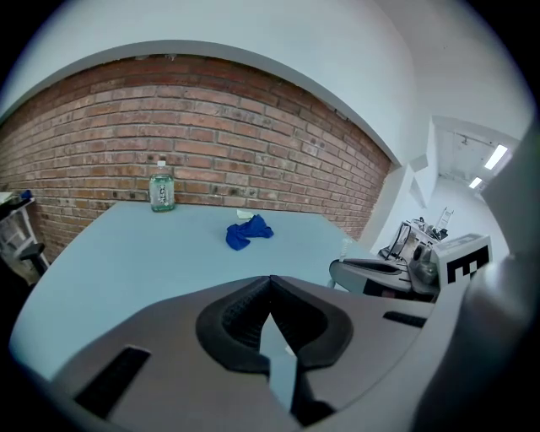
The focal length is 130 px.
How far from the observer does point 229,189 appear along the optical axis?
0.62m

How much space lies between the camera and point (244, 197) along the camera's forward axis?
67.0 centimetres

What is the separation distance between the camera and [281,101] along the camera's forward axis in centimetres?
50.3

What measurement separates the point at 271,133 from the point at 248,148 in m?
0.14

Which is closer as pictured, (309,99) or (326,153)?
(309,99)

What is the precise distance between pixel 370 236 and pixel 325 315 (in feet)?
5.72

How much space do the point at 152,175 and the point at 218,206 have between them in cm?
33.8

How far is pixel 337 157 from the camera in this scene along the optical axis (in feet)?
2.51

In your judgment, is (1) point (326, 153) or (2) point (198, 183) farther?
(1) point (326, 153)

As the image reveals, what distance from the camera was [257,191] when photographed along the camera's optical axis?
26.77 inches

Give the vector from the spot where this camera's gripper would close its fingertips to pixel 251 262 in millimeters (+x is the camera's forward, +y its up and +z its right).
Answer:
(240, -82, -58)

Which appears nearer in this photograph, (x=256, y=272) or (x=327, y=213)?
(x=256, y=272)

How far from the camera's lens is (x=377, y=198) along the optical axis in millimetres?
1214

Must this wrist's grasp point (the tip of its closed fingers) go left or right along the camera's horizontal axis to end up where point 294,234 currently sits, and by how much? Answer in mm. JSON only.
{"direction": "right", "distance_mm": 106}

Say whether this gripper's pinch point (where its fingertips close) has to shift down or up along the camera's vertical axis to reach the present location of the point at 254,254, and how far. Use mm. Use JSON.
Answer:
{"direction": "down", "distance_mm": 67}

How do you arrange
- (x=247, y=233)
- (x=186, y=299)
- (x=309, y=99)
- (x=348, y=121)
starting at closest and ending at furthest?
(x=186, y=299) < (x=247, y=233) < (x=309, y=99) < (x=348, y=121)

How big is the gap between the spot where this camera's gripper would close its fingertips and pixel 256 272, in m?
0.24

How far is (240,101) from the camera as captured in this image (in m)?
0.45

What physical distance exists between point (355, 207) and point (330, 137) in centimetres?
75.0

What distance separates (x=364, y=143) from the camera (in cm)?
79.6

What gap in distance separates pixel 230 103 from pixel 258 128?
172mm

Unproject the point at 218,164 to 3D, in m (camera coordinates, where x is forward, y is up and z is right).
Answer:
(0.550, 0.235, -0.234)

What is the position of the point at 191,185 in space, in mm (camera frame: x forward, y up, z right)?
(544, 143, -367)

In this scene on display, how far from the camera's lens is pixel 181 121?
15.97 inches

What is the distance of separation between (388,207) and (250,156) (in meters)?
1.53

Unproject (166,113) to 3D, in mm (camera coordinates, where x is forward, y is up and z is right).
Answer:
(363, 431, -433)

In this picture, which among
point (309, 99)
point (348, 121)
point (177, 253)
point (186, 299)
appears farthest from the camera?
point (348, 121)
